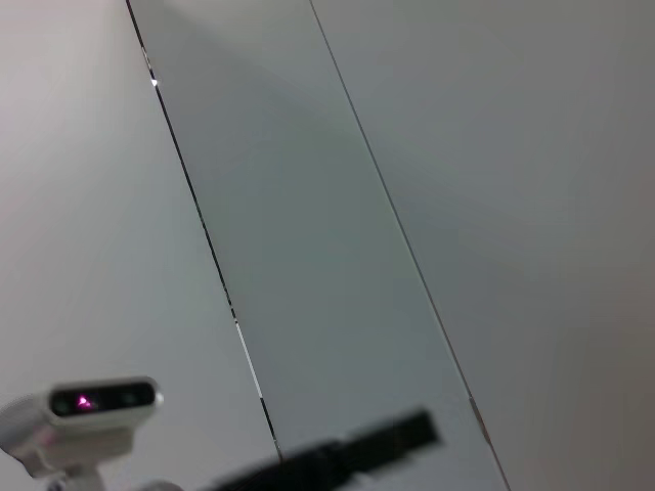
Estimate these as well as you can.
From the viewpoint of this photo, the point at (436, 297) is 639 mm away.
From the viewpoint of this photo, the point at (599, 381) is 518 mm away.
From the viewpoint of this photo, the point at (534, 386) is 568 mm away.
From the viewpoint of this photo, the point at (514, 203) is 549 mm away.
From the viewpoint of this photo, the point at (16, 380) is 805 mm away.
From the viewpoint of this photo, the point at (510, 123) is 538 mm away.
